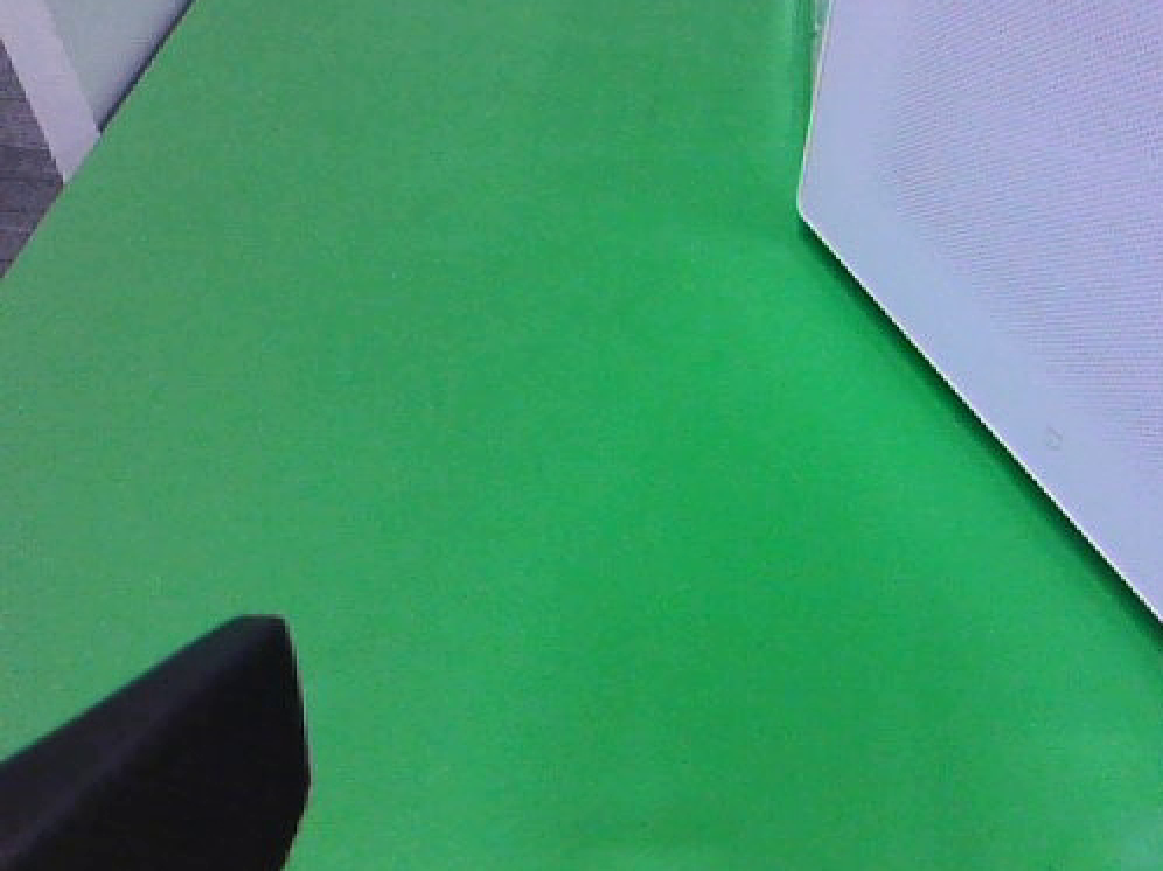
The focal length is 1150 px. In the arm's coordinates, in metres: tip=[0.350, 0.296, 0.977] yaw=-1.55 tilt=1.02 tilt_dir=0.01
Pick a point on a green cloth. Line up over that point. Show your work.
Green cloth: at (433, 339)
Where the gripper would land: below the picture
Offset right in the picture ≈ -0.116 m
Offset up in the picture ≈ 0.267 m
Picture right, in the arm's axes = (cos(yaw), sin(yaw)) = (cos(-1.55), sin(-1.55)) = (0.021, -1.000)
Picture up, in the arm's axes = (-sin(yaw), cos(yaw)) = (1.000, 0.021)
Move = offset right * picture right + offset up * picture up = -0.116 * (0.021, -1.000) + 0.267 * (1.000, 0.021) = (0.265, 0.122) m
Target = tip + move = (0.350, 0.296) + (0.265, 0.122) = (0.615, 0.418) m
Length of the move = sqrt(0.265^2 + 0.122^2) = 0.292 m
Lined up to begin with (within 0.02 m)? 0.292 >= 0.02, so no
